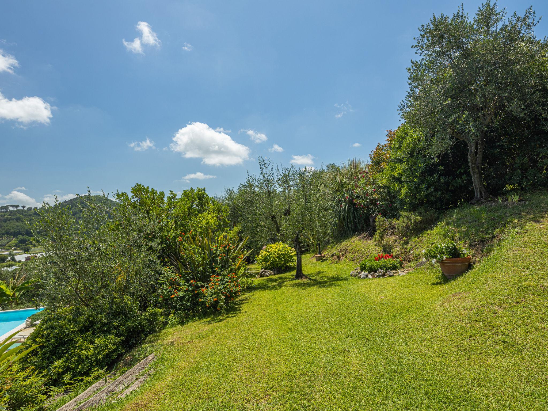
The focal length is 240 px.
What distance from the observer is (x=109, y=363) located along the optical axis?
538cm

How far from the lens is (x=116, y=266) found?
6406 millimetres

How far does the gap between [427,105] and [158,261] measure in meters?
10.9

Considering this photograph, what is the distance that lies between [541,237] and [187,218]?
43.3 feet

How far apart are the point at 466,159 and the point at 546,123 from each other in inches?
96.3

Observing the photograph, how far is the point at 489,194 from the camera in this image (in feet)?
30.6

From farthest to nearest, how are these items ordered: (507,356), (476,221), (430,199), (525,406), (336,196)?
(336,196)
(430,199)
(476,221)
(507,356)
(525,406)

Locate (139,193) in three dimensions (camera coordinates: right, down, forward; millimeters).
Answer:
(-6386, -579, 11352)

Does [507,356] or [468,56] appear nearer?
[507,356]

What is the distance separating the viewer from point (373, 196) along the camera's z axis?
12.8 metres

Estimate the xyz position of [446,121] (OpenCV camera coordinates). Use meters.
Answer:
(5.98, -2.91, 8.24)

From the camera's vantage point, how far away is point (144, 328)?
633 centimetres

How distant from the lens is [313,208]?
10.3 meters

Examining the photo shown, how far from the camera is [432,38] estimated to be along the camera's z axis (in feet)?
29.0

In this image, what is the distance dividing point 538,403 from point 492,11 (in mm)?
11414

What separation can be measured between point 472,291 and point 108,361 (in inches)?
317

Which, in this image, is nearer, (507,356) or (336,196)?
(507,356)

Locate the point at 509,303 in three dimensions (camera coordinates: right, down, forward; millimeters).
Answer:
(4215, 1749, 4277)

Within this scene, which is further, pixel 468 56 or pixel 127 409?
pixel 468 56

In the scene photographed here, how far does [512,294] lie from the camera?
14.5ft

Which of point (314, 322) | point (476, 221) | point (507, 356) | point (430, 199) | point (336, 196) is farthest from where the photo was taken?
point (336, 196)

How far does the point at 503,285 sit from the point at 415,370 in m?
3.00

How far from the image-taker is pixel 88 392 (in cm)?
389
